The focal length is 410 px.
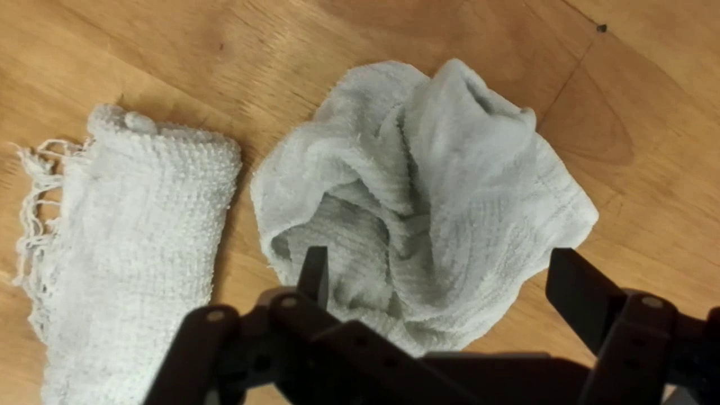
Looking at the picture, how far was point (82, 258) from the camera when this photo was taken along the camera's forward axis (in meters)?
0.227

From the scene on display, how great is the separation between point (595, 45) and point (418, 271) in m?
0.170

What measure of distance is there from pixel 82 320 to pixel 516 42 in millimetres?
294

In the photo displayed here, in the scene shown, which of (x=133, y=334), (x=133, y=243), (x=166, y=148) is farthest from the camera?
(x=133, y=334)

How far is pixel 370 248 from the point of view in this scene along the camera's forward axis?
211 millimetres

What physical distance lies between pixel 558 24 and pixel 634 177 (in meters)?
0.111

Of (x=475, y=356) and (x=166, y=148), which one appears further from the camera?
(x=166, y=148)

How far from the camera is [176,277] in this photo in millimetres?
226

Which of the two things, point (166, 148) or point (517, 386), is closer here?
point (517, 386)

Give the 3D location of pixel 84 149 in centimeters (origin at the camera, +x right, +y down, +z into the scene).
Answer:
(-15.3, -3.1, 22.8)

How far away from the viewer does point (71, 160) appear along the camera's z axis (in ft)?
0.729

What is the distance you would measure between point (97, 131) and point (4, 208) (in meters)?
0.105

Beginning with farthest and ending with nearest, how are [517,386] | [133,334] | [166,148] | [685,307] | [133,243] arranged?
1. [685,307]
2. [133,334]
3. [133,243]
4. [166,148]
5. [517,386]

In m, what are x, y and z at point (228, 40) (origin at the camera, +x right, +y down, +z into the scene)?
(-0.073, -0.090, 0.224)

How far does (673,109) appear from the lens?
0.839 ft

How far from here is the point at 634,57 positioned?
244 mm

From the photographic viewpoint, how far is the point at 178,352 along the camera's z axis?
9.3cm

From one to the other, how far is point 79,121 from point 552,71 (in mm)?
271

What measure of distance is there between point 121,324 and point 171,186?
3.72 inches

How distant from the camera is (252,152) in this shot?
0.796ft

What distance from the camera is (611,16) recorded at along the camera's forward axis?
236 mm

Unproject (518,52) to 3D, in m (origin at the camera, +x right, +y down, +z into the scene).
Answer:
(0.090, -0.088, 0.237)

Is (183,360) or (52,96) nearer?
(183,360)
